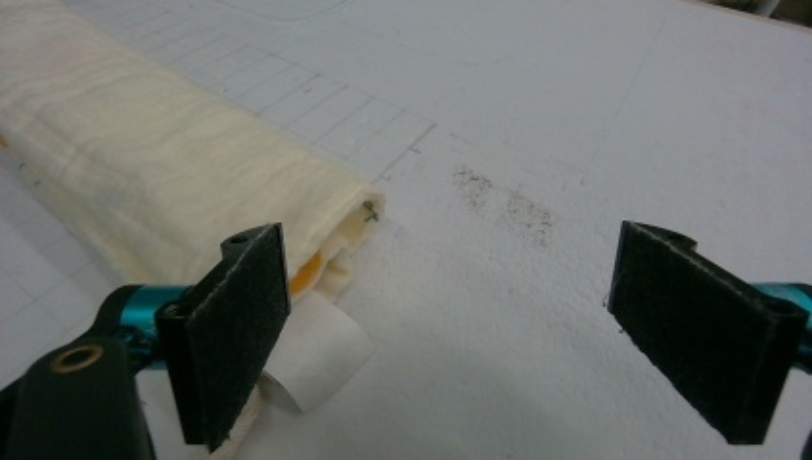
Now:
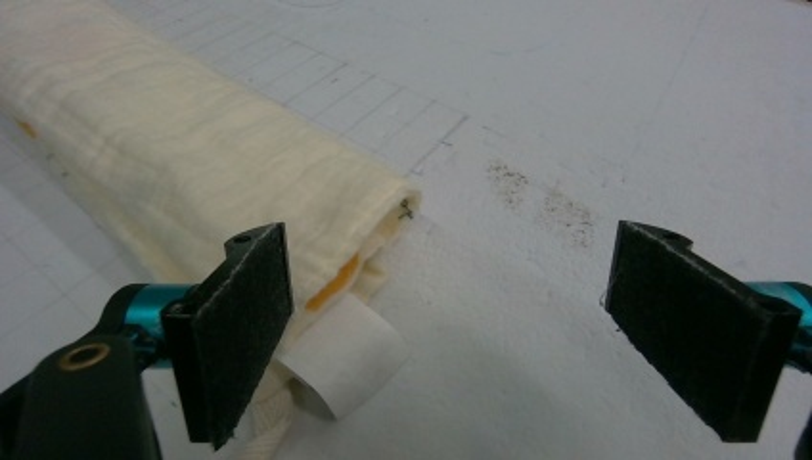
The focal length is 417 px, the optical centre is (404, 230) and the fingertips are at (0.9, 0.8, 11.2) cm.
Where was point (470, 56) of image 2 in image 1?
[439, 67]
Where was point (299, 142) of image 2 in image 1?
[268, 149]
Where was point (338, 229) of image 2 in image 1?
[299, 230]
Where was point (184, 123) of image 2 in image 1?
[156, 133]
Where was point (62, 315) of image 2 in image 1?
[33, 320]
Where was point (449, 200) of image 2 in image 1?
[415, 203]
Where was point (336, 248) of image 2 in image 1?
[296, 248]
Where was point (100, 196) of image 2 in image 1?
[71, 203]
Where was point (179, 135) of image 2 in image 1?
[150, 144]
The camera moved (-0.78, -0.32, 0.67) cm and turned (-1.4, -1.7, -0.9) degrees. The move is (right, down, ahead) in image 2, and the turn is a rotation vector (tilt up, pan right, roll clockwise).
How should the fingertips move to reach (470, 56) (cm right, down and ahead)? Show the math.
Match in image 1: (439, 67)
Lens distortion: small
With the camera's turn undone = (439, 67) rotated by (1.4, 1.7, 0.9) degrees = (455, 55)
Disparity in x = 455 − 470 = -15 px
Pixels from centre = 455 − 404 = 51 px
Depth = (focal length × move right − pixels from centre × move ahead) ÷ disparity = (417 × (-0.78) − 51 × 0.67) ÷ (-15) = (-325.26 − 34.17) ÷ (-15) = -359.43 ÷ (-15) = 24.0 cm
Right of the camera = (x − centre x) × depth ÷ focal length = (470 − 404) × 24.0 ÷ 417 = 3.8 cm
Down from the camera = (y − centre y) × depth ÷ focal length = (56 − 230) × 24.0 ÷ 417 = -10.0 cm
From the fingertips = (right, down, depth) − fingertips = (3.8, -10.0, 24.0) − (0.9, 0.8, 11.2) = (2.9, -10.8, 12.8) cm
Would closing now pinch that exact spot? no
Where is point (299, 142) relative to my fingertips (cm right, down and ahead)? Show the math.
Match in image 1: (268, 149)
Lens distortion: small
With the camera's turn undone = (268, 149) rotated by (1.4, 1.7, 0.9) degrees = (282, 137)
Disparity in x = 282 − 299 = -17 px
Pixels from centre = 282 − 404 = -122 px
Depth = (focal length × move right − pixels from centre × move ahead) ÷ disparity = (417 × (-0.78) − (-122) × 0.67) ÷ (-17) = (-325.26 − (-81.74)) ÷ (-17) = -243.52 ÷ (-17) = 14.3 cm
Right of the camera = (x − centre x) × depth ÷ focal length = (299 − 404) × 14.3 ÷ 417 = -3.6 cm
Down from the camera = (y − centre y) × depth ÷ focal length = (142 − 230) × 14.3 ÷ 417 = -3.0 cm
From the fingertips = (right, down, depth) − fingertips = (-3.6, -3.0, 14.3) − (0.9, 0.8, 11.2) = (-4.5, -3.8, 3.1) cm
Would closing now pinch that exact spot? no
